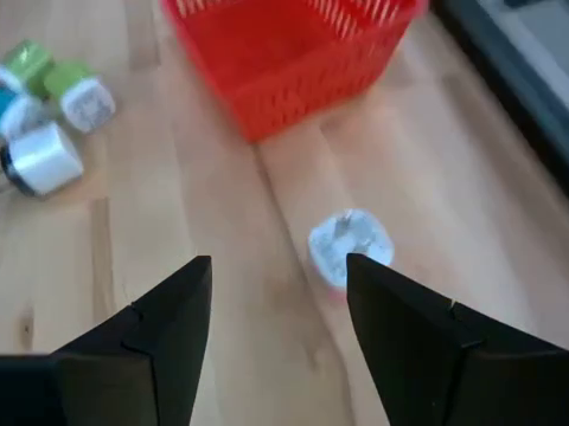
How far is the point at [441, 363] located from the point at [475, 224]? Report lengths in cm. Just the number. 15.0
Report the depth value at the point at [244, 42]. Report lengths in cm. Just the number. 26.4
How distant is the point at [362, 219] from the point at [244, 42]? Report lengths in cm. Just the number. 16.8
Guess how far the point at [127, 184] is from the lens. Report lengths in cm. Just the number. 22.1
In this picture, how far from the camera is the point at [441, 363]? Report lengths in cm. Just the number. 6.6
Is the point at [562, 167] further away from the camera than the point at [142, 305]? True or false? true
Range to the point at [362, 219]? Report lengths in cm. Just the number. 16.3
